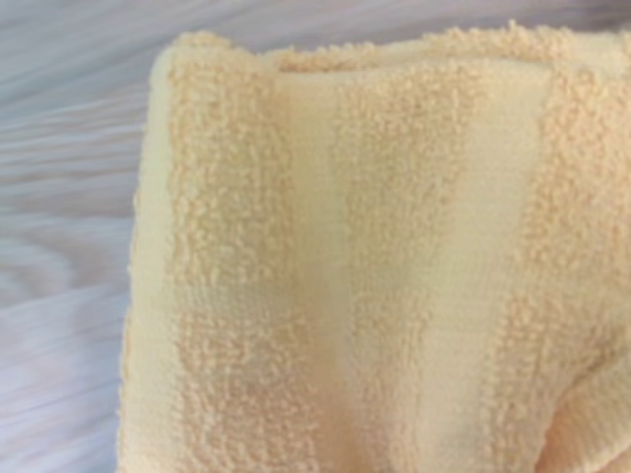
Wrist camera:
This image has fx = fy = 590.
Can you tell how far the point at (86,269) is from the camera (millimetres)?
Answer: 167 mm
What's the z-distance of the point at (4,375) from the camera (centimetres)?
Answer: 16.7 cm
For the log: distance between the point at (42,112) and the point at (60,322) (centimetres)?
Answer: 6.0 cm
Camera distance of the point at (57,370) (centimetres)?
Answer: 16.6 cm
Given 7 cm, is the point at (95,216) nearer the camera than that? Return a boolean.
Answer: False
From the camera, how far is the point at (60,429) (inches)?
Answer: 6.5 in
